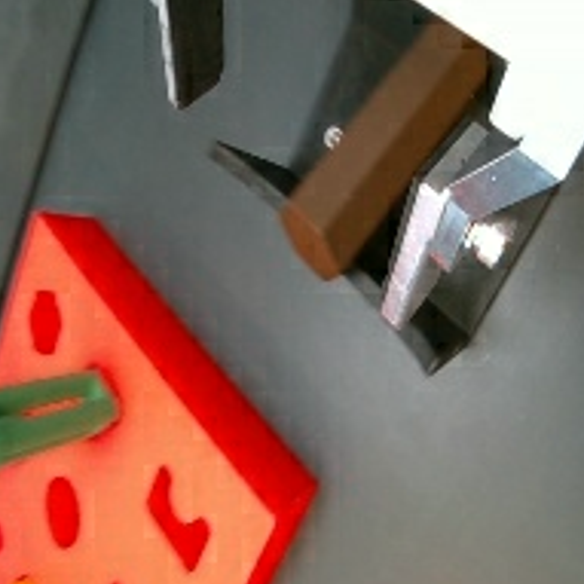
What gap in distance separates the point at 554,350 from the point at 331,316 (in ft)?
0.352

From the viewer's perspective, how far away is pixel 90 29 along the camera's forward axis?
0.363 m

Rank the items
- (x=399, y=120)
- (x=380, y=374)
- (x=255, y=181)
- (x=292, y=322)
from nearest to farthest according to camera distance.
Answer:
(x=399, y=120) < (x=255, y=181) < (x=380, y=374) < (x=292, y=322)

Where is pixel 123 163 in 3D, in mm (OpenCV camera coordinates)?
(-126, -72, 347)

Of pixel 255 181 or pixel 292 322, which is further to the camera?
pixel 292 322

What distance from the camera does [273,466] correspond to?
263 millimetres

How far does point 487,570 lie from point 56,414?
224 millimetres

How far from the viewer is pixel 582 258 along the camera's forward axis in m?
0.215

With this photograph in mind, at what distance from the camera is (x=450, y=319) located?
23.3 centimetres

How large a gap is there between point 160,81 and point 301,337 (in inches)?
6.73

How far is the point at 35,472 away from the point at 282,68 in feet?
0.867

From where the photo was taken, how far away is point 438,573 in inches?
9.66

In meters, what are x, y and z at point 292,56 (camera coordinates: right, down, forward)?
(0.000, -0.104, 0.280)

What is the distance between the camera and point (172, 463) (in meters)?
0.262

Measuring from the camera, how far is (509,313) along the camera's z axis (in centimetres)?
22.9

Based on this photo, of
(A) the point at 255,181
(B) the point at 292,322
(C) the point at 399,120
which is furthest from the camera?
(B) the point at 292,322

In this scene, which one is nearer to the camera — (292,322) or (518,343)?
(518,343)

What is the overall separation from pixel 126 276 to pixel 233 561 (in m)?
0.161

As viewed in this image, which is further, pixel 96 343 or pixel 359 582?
pixel 96 343

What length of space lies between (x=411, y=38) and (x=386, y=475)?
0.167m

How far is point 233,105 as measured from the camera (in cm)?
30.0

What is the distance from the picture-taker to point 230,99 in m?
0.301

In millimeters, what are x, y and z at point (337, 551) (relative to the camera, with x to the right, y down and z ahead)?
(25, 108, 271)
